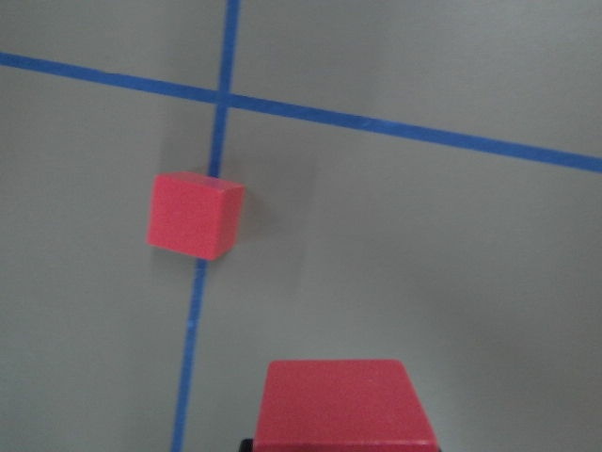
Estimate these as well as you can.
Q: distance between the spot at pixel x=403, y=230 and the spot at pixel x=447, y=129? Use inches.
The distance is about 3.1 inches.
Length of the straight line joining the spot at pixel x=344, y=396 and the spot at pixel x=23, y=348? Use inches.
Around 14.9 inches.
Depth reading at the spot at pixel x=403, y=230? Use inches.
12.9 inches.
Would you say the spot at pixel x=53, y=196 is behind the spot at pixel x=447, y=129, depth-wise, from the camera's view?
yes
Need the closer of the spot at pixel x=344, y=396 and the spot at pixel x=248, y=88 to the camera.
the spot at pixel x=344, y=396
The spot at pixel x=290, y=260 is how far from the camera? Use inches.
Roughly 13.6 inches from the viewpoint.
